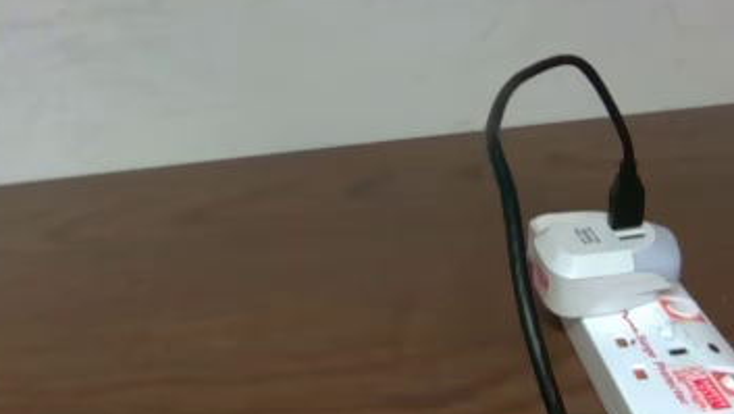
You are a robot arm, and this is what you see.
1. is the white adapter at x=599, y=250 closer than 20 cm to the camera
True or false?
False
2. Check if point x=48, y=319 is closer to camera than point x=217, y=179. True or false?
True
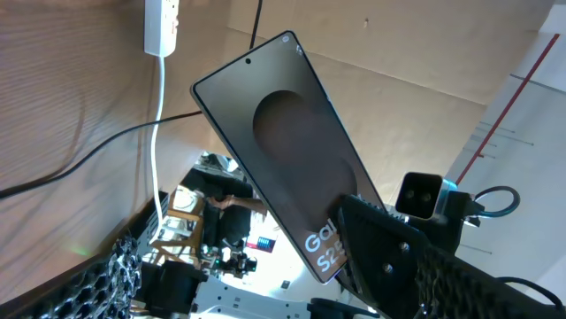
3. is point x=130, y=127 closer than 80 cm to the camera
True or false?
True
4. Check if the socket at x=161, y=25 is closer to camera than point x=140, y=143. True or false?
True
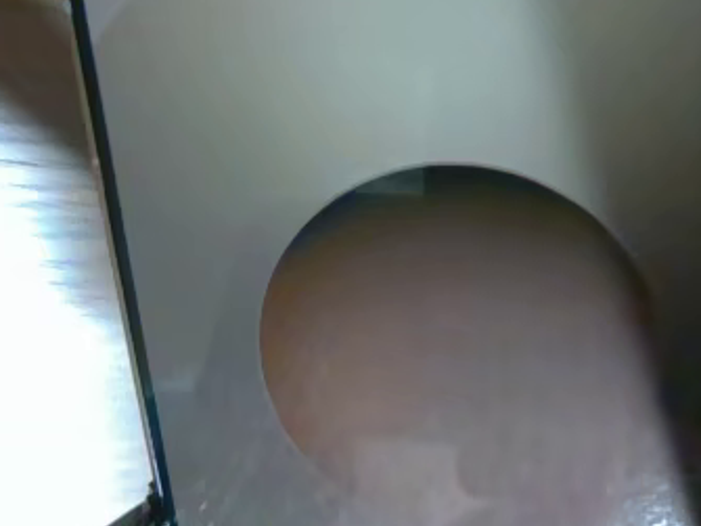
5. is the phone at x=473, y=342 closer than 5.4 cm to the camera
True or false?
False
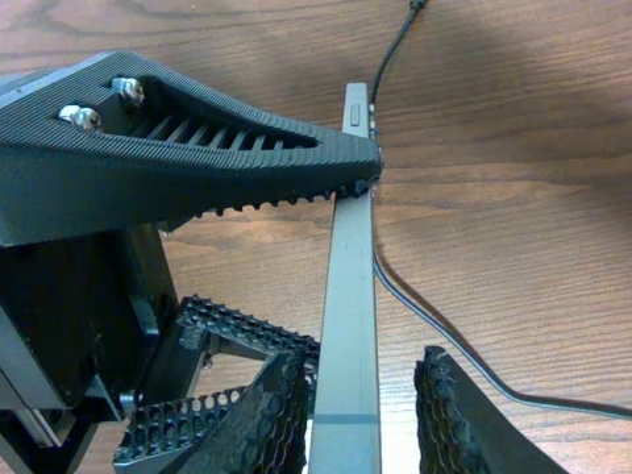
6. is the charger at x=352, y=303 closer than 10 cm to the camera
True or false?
True
